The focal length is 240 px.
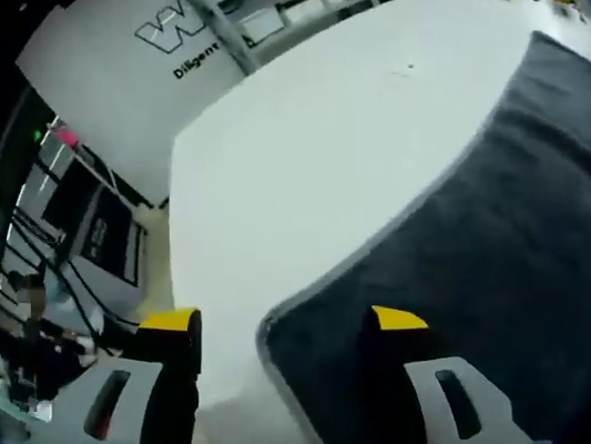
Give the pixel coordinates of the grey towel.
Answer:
(497, 253)

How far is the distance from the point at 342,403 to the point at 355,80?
0.426 m

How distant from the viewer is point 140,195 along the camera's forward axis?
7.826ft

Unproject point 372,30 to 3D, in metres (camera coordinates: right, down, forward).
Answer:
(0.231, -0.534, 0.479)

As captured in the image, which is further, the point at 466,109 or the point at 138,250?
the point at 138,250

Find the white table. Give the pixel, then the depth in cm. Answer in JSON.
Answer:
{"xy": [297, 142], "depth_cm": 31.1}

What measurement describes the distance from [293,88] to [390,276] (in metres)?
0.431

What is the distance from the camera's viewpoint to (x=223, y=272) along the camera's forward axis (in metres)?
0.242

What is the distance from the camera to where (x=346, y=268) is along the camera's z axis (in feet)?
0.594

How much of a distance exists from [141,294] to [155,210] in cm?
120.9

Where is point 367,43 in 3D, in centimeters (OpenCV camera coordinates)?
(18.2, -41.8, 42.5)

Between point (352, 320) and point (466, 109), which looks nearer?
point (352, 320)

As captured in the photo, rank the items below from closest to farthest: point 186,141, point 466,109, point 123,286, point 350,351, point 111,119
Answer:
point 350,351 → point 466,109 → point 186,141 → point 123,286 → point 111,119

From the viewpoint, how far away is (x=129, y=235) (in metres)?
1.879

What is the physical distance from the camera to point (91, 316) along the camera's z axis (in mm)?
1277

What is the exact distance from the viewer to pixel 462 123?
0.191m

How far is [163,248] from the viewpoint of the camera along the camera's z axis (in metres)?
1.975

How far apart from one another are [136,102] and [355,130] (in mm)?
2644

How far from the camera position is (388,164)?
0.707 ft
